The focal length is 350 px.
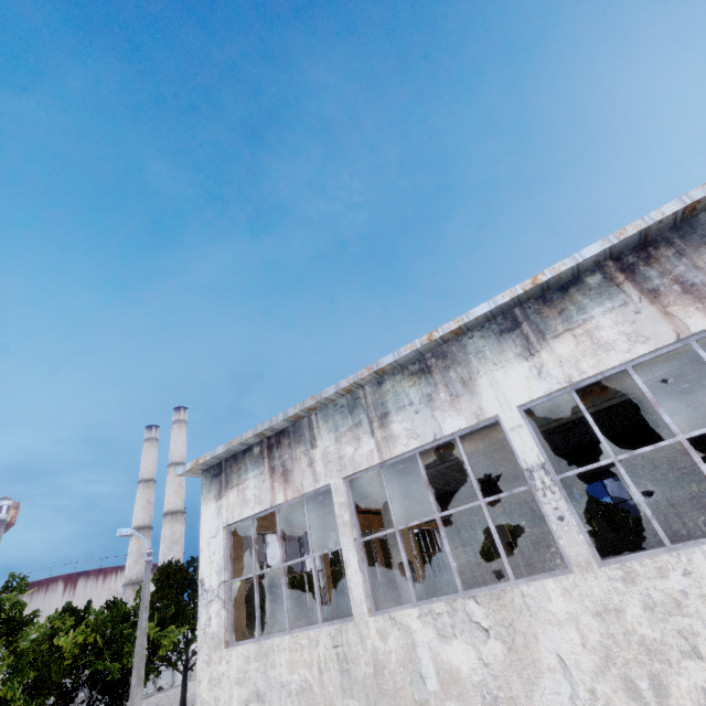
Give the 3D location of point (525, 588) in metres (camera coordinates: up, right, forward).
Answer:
(-3.70, 2.71, 5.54)

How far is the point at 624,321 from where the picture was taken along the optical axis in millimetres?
6105

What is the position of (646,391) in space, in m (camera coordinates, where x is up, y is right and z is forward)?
(-0.62, 4.76, 5.71)

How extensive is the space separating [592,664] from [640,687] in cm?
51

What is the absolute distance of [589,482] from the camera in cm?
2017

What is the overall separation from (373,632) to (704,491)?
27.5m

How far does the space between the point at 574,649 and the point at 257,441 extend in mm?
7959

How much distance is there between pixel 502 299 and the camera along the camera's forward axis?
7.05m

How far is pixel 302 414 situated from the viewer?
9.27 meters

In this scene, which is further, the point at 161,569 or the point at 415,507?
the point at 161,569

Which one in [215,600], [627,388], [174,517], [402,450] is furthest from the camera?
[174,517]

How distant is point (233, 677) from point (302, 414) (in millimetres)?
5932

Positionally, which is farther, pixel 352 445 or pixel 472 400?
pixel 352 445

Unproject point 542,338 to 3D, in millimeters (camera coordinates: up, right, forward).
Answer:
(286, 3632, 6777)

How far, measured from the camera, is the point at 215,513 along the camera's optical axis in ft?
32.9

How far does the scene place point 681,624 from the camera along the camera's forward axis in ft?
14.9

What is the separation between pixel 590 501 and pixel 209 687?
20.4 m

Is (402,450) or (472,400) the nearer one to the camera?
(472,400)

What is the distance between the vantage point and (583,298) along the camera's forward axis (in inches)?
261

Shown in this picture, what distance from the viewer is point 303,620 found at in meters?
11.3

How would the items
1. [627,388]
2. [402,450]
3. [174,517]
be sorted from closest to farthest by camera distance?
1. [402,450]
2. [627,388]
3. [174,517]

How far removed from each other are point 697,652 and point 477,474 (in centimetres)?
1770

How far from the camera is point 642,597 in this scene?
189 inches
